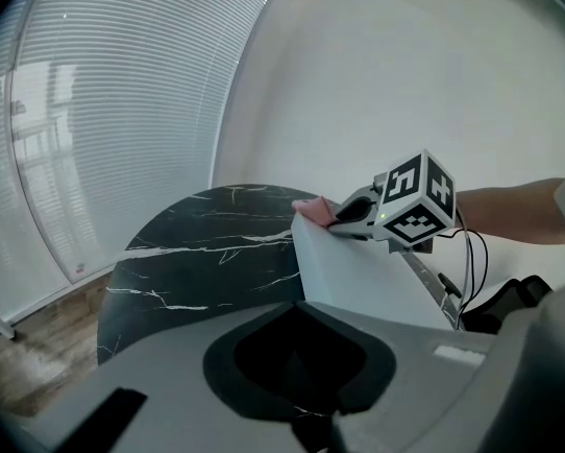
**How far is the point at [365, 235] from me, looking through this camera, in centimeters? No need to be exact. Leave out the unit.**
21

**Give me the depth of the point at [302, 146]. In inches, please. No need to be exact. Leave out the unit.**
37

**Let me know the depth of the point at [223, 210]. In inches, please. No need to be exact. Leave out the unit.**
14

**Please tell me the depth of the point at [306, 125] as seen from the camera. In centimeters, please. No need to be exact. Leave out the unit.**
87

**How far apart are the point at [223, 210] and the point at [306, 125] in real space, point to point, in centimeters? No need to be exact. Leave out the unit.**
85

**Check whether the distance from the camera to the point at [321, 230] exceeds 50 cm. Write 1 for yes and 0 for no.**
0

